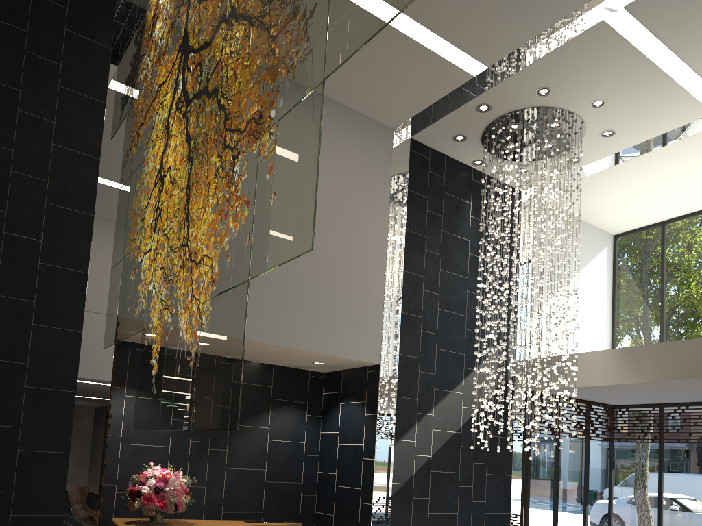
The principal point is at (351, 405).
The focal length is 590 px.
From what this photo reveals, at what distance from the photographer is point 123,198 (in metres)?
4.02

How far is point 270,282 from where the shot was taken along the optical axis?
6.63 meters

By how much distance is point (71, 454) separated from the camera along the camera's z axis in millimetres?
5367

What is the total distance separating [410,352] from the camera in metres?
7.81

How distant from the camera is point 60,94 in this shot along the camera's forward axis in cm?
543

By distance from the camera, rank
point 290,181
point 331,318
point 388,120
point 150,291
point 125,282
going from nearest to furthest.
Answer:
1. point 290,181
2. point 150,291
3. point 125,282
4. point 331,318
5. point 388,120

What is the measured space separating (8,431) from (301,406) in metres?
3.93

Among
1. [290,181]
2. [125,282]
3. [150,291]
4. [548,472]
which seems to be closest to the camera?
[290,181]

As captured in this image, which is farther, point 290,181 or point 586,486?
point 586,486

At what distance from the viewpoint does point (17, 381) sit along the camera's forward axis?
16.9ft

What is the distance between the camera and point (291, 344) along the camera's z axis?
6751 millimetres

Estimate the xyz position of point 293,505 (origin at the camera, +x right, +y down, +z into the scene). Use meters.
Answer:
(-0.80, 1.39, 8.16)

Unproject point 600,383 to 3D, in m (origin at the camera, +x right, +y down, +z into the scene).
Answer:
(3.47, -0.30, 8.20)

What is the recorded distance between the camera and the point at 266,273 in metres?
6.60

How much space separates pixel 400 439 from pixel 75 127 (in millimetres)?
4896

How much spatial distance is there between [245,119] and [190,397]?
46.5 inches

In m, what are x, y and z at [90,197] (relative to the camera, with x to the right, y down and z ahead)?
(-2.45, -1.95, 5.55)

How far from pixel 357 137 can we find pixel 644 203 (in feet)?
16.6

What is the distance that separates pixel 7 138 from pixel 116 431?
3.14m

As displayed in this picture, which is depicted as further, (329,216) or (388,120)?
(388,120)

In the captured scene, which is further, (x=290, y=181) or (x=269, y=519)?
(x=269, y=519)

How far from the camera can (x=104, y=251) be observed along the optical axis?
560 centimetres

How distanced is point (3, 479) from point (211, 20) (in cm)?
403
